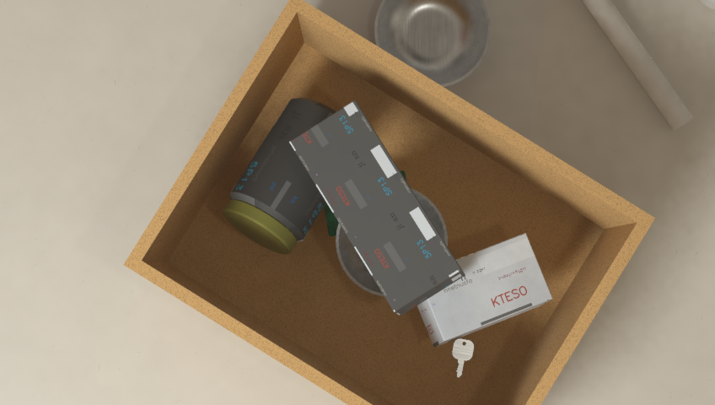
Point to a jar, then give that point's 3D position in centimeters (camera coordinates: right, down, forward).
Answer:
(279, 184), at (-7.8, -1.8, 173.0)

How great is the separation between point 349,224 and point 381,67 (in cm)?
15.3

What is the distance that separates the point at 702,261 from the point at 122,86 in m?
0.645

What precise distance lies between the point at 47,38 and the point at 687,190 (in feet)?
2.301

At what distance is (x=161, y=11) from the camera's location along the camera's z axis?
6.101ft

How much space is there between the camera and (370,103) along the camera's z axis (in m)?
1.852

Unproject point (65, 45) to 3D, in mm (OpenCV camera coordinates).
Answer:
(-312, -168, 1858)

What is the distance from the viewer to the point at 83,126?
185.4 centimetres

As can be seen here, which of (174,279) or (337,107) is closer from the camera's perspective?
(174,279)

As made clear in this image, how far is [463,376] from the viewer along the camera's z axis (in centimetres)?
184.0

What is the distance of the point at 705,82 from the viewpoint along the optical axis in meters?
1.856

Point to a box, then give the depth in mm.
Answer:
(486,291), 1710 mm

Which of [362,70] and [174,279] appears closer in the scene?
[174,279]

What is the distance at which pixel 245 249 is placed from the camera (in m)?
1.846

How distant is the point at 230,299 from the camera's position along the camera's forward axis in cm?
184.3

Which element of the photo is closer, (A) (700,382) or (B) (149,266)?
(B) (149,266)

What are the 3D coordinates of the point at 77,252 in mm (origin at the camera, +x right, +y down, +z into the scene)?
(-298, 53, 1849)

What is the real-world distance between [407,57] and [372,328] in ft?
0.951

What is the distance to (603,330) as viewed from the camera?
6.053ft
